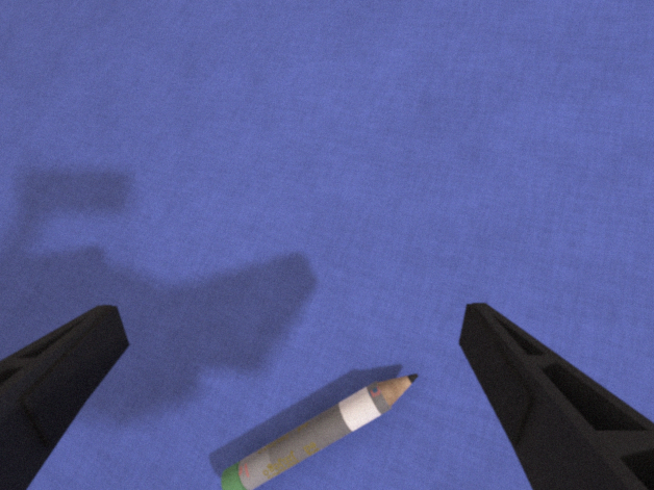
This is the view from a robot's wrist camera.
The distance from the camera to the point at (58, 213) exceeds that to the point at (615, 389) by 4.2 inches.
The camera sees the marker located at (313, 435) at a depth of 5.5 inches.
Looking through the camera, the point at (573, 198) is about 6.2 inches away.
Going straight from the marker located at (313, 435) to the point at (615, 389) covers 4.7 inches.
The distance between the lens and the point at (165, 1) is 11.5 inches.
